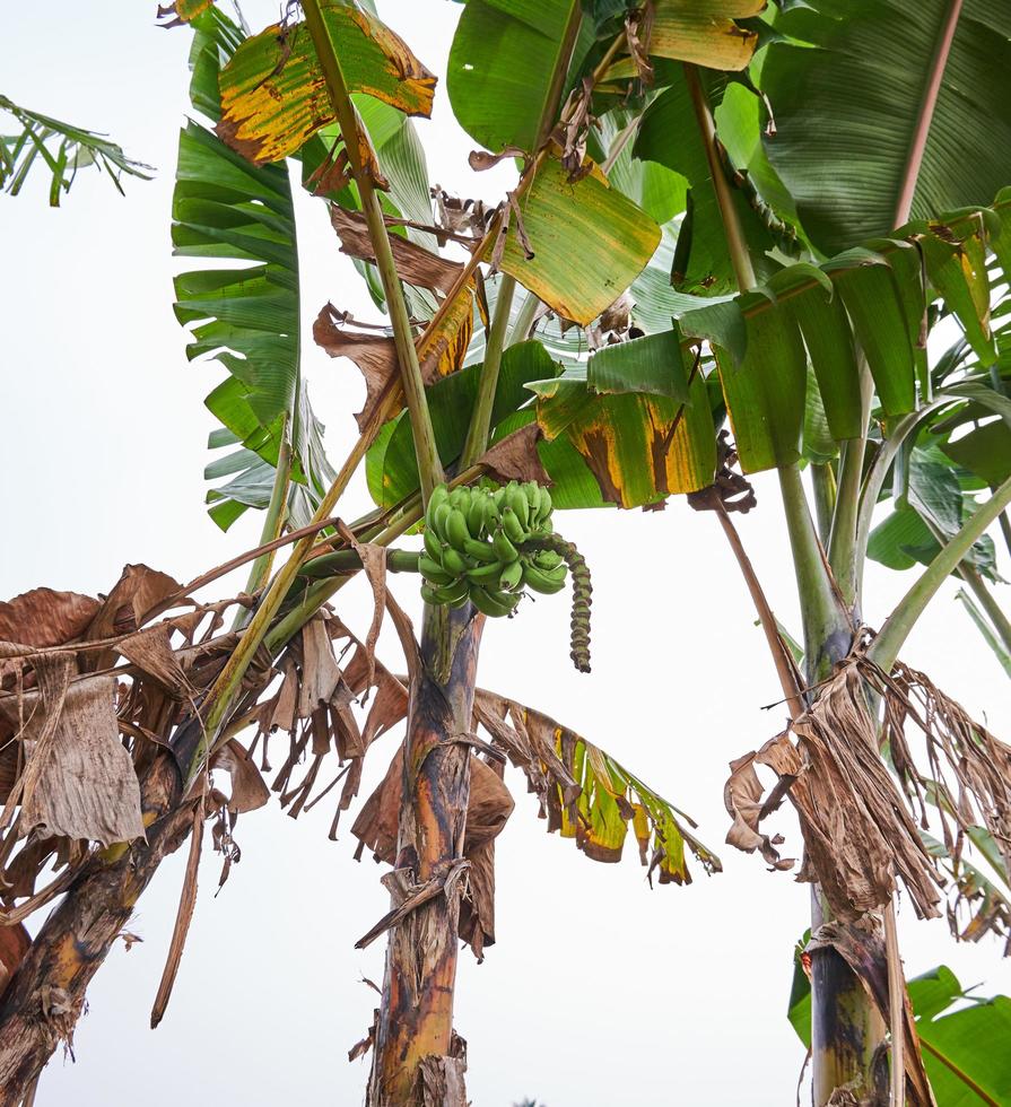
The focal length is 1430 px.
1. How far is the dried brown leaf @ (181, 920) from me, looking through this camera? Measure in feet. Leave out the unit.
12.1
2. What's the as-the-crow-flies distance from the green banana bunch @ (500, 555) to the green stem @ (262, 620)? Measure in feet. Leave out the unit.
2.3
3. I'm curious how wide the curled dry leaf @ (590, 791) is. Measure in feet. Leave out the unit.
1.0
